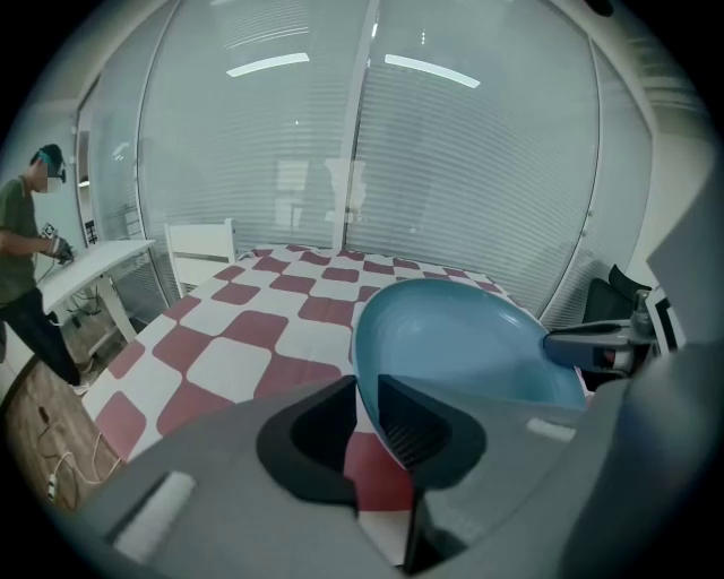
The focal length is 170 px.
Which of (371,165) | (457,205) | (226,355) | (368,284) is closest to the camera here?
(226,355)

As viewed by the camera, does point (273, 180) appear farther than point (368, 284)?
Yes

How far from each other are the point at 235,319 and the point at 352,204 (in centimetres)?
42.8

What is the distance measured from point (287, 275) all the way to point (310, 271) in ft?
0.167

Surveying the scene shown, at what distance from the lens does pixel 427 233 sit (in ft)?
1.692

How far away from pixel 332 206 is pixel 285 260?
21.8 centimetres

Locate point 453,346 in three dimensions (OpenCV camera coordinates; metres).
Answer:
(0.090, 0.056, 0.158)

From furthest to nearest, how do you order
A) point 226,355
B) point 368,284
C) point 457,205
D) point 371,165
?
1. point 457,205
2. point 371,165
3. point 368,284
4. point 226,355

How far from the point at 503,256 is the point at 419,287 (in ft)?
1.965

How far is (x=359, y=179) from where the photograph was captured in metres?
0.439

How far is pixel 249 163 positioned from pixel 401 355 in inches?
25.85

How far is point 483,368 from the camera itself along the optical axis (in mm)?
147

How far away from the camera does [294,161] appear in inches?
16.10

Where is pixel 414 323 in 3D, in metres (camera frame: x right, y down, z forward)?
(0.051, 0.032, 0.166)

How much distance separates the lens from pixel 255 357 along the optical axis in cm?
16.9

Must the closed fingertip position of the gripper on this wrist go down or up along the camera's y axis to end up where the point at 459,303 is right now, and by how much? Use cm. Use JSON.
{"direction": "up", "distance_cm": 3.9}

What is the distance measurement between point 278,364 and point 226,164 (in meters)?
0.655

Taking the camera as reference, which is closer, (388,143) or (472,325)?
(472,325)

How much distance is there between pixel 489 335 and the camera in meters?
0.173

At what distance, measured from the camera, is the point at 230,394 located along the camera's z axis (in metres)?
0.127

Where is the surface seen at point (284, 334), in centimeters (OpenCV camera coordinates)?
(-10.5, 5.6, 20.9)

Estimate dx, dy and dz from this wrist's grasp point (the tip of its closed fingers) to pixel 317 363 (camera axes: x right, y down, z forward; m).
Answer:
(-0.061, 0.027, 0.070)

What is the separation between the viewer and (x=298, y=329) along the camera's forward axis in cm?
22.1

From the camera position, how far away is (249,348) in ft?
0.585

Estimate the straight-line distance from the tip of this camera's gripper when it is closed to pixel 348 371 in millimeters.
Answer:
80

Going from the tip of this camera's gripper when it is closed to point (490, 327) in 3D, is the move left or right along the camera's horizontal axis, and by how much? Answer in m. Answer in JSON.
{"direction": "right", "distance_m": 0.147}
